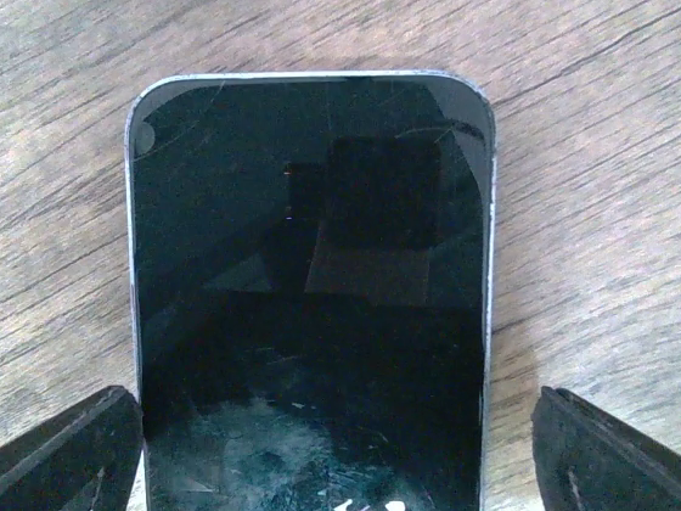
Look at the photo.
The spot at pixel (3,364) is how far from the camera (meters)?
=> The camera is 0.107 meters from the spot at pixel (3,364).
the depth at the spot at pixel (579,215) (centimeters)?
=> The spot at pixel (579,215) sits about 9.6 centimeters away.
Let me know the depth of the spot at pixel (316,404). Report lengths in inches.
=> The camera is 3.7 inches from the spot at pixel (316,404).
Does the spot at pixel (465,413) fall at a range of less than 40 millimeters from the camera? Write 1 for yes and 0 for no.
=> 0
